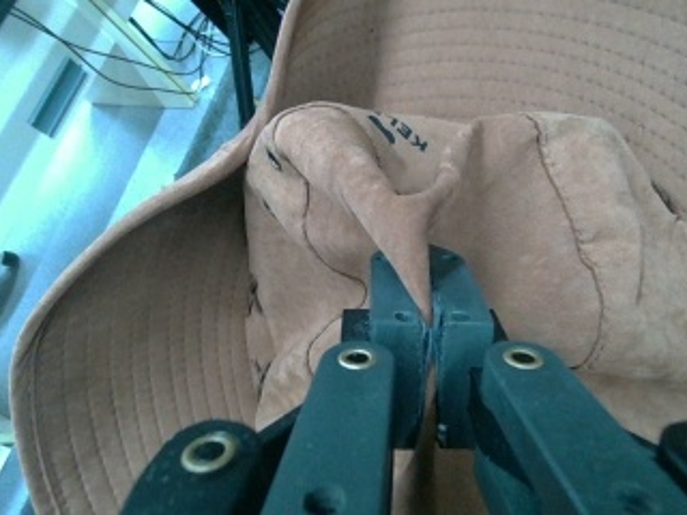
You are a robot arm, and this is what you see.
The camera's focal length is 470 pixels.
(1) distance from camera to pixel (567, 391)? No need to be exact.
Solution: Estimated at 6cm.
(2) distance from camera to pixel (106, 224)? No need to be exact.
Solution: Estimated at 162cm.
(3) distance from camera to pixel (653, 316)? No need to be exact.
Solution: Estimated at 13cm.
(4) distance from camera to pixel (121, 86)? No need to be exact.
Solution: Estimated at 167cm.
(5) distance from camera to pixel (46, 284)? No need to be exact.
Solution: Estimated at 162cm.
(6) distance from camera to pixel (82, 37)? No need to be exact.
Solution: Estimated at 128cm.
(7) What is the true 3D distance from pixel (567, 391) to pixel (46, 284)? No need to be exact.
Solution: The distance is about 187cm.
(8) Need depth of pixel (7, 181) from the camera. No need to be exact.
Solution: It's roughly 123cm from the lens.
